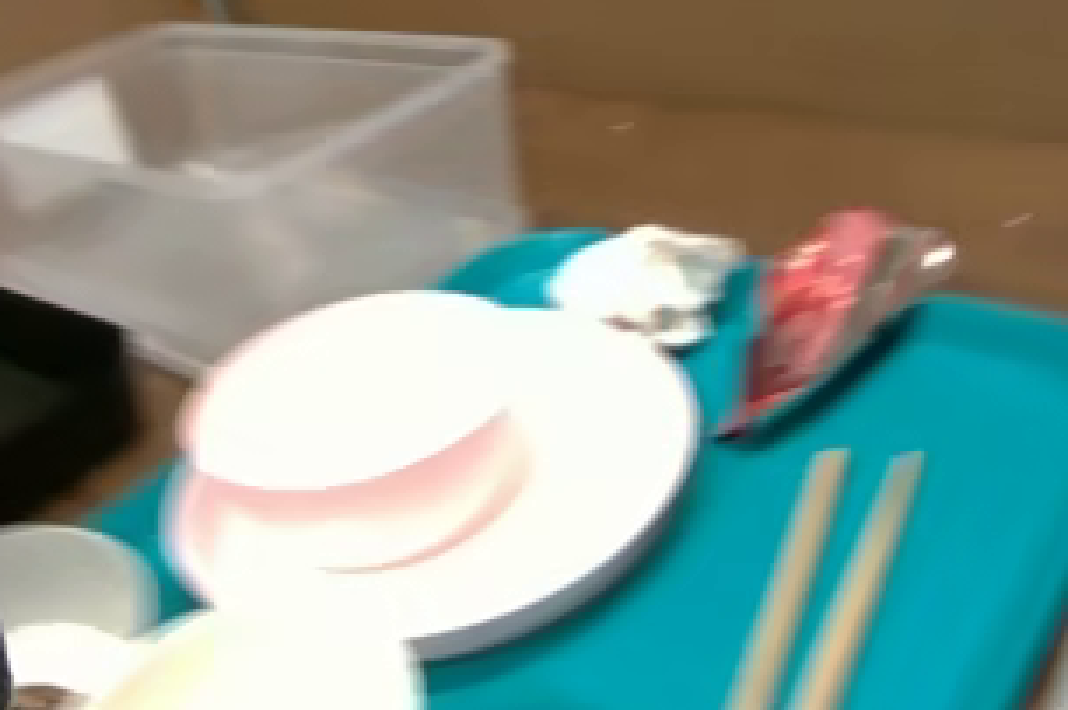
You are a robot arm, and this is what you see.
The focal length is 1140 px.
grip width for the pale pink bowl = 0.102m.
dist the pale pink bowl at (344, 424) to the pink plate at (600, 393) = 0.097m.
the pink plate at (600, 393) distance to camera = 0.421m.
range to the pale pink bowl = 0.378m.
